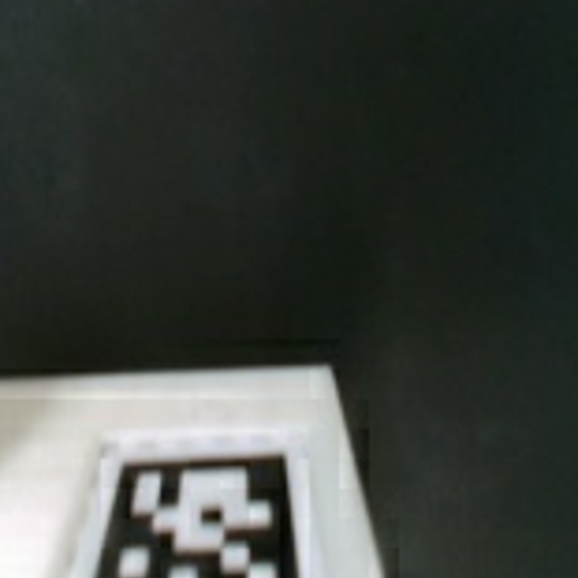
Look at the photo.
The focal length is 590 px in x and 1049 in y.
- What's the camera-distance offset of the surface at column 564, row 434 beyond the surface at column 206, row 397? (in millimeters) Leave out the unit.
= 30
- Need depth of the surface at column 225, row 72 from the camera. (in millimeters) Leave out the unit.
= 95
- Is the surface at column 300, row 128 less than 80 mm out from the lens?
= nope
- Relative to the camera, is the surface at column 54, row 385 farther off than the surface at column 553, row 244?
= nope
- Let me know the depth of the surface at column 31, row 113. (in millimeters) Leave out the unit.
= 92
